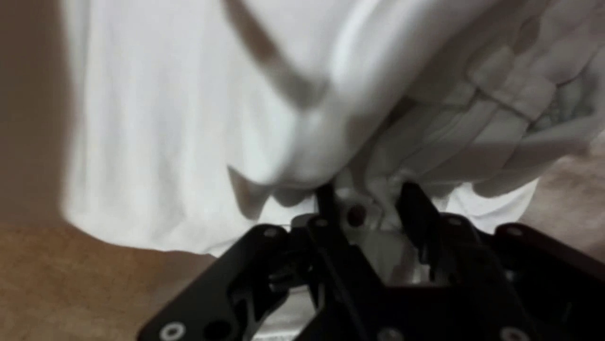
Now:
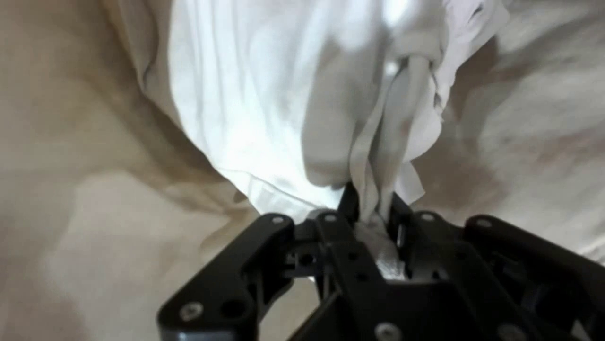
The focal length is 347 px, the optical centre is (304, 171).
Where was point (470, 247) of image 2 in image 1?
on the gripper
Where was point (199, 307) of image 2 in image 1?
on the gripper
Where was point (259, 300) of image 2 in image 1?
on the gripper
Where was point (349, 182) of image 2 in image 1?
moved
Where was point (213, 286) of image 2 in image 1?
on the gripper
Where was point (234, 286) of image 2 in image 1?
on the gripper
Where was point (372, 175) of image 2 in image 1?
moved
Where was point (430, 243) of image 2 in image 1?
on the gripper
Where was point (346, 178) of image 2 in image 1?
moved
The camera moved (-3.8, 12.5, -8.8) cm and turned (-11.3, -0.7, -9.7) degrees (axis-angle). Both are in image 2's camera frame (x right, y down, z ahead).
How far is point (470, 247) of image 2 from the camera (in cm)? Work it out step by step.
Same point in image 1: it moves with the camera, so can't triangulate
Depth ≈ 10.3 cm
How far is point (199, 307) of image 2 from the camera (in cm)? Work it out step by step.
Same point in image 1: it moves with the camera, so can't triangulate
Depth ≈ 8.6 cm
